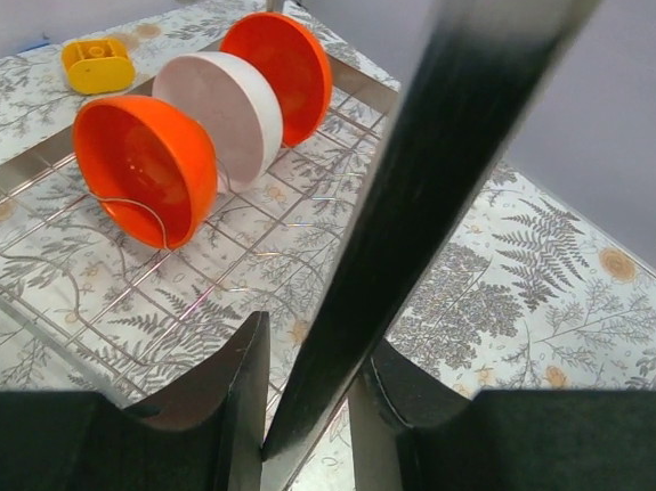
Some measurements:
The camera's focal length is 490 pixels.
Measured in 3D, the distance from the spot at pixel (176, 273) to the spot at pixel (338, 137) is twenty-four centimetres.
Between the spot at pixel (6, 180) and the spot at pixel (135, 346), the one that lies farther from the camera is the spot at pixel (6, 180).
Seen from the camera, the spot at pixel (164, 286) lies at a depth of thirty-nine centimetres.
The spot at pixel (518, 256) lies at roughly forty-nine centimetres from the camera.
Comparing how far the spot at pixel (176, 273) and the spot at pixel (338, 137) are from the camera, the farther is the spot at pixel (338, 137).
